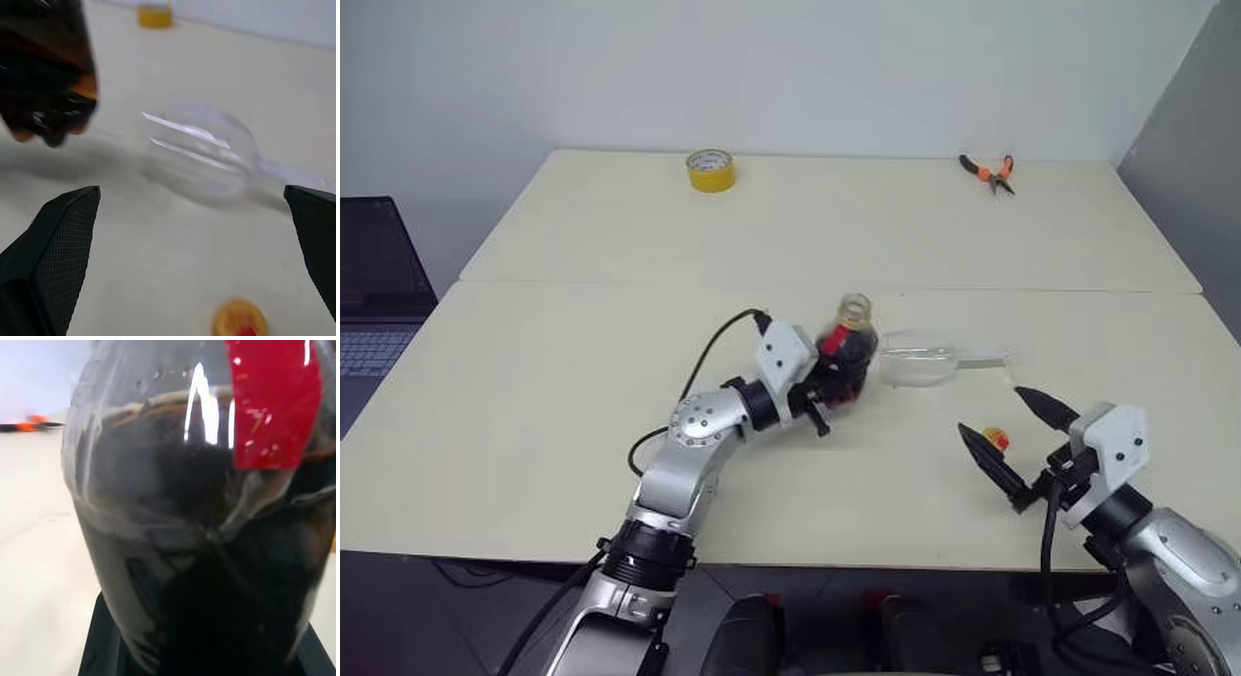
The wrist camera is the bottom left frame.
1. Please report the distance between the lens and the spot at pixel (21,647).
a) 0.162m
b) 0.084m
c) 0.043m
a) 0.162m
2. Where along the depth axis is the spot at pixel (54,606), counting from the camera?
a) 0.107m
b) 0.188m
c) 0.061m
b) 0.188m
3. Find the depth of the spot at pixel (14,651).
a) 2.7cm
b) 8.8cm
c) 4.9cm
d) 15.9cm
d) 15.9cm
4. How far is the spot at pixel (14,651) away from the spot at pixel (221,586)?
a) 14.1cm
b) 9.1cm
a) 14.1cm
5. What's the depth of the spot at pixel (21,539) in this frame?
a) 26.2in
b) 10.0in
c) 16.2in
b) 10.0in
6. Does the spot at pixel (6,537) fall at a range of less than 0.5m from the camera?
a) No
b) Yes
b) Yes
